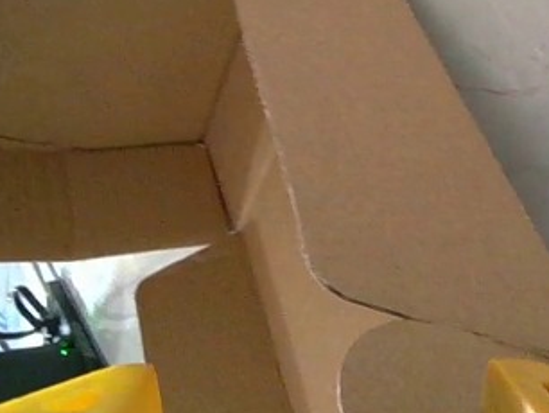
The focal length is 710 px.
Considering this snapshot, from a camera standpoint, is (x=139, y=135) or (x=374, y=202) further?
(x=139, y=135)

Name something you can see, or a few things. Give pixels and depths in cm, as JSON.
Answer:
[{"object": "side wall", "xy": [370, 169], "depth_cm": 14.9}]

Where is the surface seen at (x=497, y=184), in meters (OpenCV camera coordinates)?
(0.048, -0.005, 0.149)

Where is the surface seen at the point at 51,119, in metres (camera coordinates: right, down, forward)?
(-0.087, -0.034, 0.278)

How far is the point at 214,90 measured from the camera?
29.7 cm

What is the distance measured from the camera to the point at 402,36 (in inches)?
7.09

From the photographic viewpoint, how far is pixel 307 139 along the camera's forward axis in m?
0.153

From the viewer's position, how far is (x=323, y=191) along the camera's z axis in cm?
14.4

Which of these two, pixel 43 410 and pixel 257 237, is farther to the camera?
pixel 257 237

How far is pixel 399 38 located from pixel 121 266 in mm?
317

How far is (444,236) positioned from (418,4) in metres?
0.086

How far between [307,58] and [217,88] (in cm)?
13.0

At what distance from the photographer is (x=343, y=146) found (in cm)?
15.2

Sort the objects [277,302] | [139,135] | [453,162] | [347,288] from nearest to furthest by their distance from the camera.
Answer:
[347,288], [453,162], [277,302], [139,135]

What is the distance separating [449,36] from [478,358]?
0.103m

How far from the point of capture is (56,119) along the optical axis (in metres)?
0.280

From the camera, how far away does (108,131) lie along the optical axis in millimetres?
294

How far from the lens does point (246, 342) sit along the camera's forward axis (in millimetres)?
282
